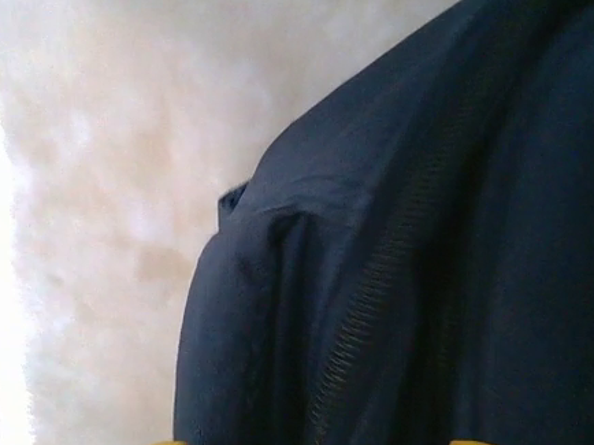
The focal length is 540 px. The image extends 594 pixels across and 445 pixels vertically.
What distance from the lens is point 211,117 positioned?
16.6cm

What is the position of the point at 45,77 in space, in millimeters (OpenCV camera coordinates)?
(-72, -41, 160)

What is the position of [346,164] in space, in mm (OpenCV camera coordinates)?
(10, -11, 108)

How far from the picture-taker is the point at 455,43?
0.368 ft

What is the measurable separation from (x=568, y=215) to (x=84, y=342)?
5.20 inches

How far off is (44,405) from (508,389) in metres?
0.127

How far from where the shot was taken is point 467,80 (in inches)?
4.35

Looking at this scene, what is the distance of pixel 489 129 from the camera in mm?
113

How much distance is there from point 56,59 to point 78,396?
0.098 m

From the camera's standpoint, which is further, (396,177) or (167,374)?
(167,374)

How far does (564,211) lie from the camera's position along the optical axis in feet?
0.355

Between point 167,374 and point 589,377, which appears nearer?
point 589,377

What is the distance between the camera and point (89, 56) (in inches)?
6.40

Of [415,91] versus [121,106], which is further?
[121,106]

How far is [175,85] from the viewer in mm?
165

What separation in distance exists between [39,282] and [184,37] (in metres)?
0.084

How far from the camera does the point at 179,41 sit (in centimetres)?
16.6
